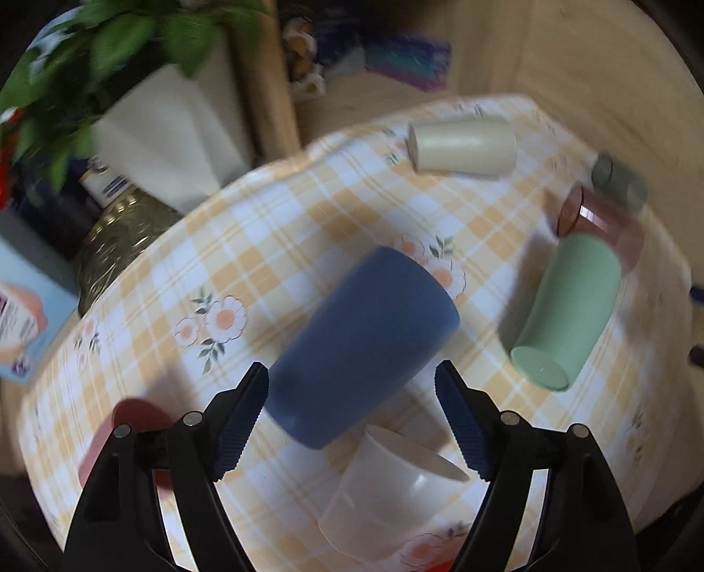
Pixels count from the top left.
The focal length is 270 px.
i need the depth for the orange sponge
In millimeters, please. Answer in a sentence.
I can't see the orange sponge here.
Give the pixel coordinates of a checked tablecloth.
(273, 247)
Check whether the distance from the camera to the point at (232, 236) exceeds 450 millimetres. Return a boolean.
False
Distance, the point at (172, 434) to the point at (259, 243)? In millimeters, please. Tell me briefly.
Roughly 186 millimetres.
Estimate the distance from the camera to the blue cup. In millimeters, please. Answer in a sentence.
The blue cup sits about 123 millimetres away.
